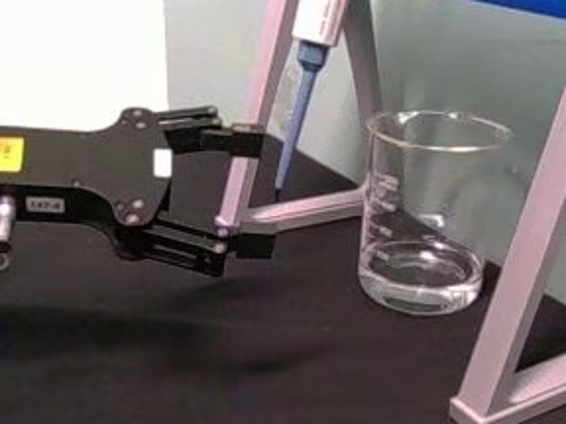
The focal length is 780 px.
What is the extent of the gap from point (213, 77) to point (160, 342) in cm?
56.7

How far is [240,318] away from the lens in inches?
19.42

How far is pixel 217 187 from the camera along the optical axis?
2.330 feet

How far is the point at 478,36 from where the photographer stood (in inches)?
22.69

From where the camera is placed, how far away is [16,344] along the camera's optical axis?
0.46 metres

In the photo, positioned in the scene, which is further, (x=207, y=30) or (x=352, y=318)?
(x=207, y=30)

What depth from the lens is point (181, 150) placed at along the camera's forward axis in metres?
0.42

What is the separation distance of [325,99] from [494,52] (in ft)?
0.71

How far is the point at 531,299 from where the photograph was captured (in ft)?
1.22

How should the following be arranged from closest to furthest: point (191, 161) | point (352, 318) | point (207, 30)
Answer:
1. point (352, 318)
2. point (191, 161)
3. point (207, 30)

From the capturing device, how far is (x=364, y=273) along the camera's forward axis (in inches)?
20.74

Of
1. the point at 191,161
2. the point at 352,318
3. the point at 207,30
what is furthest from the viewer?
the point at 207,30

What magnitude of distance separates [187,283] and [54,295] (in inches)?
3.50

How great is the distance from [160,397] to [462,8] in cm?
36.4

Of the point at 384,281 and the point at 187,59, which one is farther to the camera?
the point at 187,59

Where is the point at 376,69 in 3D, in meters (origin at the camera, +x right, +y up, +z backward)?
(0.074, 0.111, -0.628)

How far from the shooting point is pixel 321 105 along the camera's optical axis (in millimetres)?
761

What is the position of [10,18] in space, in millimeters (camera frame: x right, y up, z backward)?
(-333, 235, -982)

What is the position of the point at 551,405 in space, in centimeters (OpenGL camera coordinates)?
(14.6, -10.5, -40.9)

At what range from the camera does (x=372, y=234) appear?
51.1cm

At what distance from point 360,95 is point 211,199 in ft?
0.51

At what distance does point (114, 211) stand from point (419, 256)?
0.22m

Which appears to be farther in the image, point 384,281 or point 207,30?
point 207,30
